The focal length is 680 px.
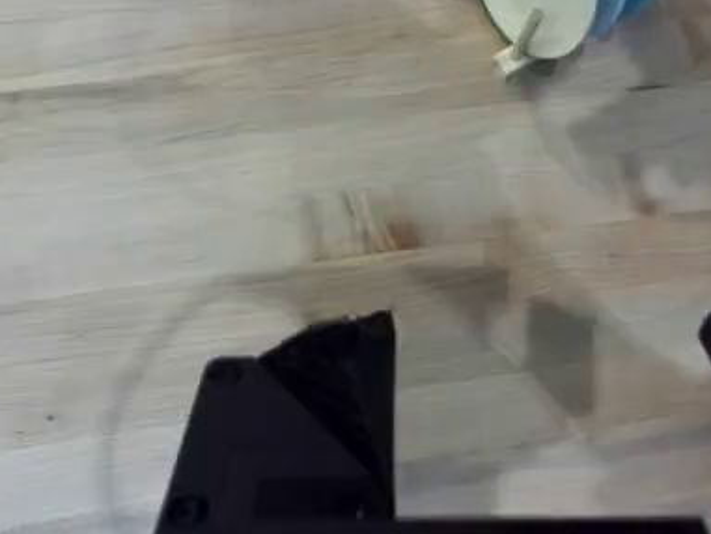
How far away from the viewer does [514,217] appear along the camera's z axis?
45.8 cm

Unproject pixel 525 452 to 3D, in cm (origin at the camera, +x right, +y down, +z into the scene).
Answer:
(11.3, 12.4, 44.4)

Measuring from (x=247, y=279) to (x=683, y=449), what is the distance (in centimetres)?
31.5

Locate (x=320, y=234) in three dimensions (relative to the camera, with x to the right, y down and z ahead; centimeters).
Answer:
(-2.3, -2.2, 45.5)

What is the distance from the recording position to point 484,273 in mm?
454

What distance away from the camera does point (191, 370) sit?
1.461 feet

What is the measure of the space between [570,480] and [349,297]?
0.626 feet

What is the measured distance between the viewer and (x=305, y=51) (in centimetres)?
46.6

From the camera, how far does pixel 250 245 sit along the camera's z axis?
17.85 inches

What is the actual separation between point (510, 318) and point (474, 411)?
6.7 cm

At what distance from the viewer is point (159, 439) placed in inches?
17.36

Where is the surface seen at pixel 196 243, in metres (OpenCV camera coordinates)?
(-0.103, -0.015, 0.453)

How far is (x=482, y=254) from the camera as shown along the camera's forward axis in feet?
1.494

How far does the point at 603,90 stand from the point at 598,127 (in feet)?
0.088

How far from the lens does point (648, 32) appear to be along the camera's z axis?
0.471 meters

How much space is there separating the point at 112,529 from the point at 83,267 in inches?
6.57

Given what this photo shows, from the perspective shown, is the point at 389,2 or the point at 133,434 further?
the point at 389,2

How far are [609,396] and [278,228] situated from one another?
0.249 metres

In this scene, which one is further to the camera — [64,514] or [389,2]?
[389,2]

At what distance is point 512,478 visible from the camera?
44.2 centimetres
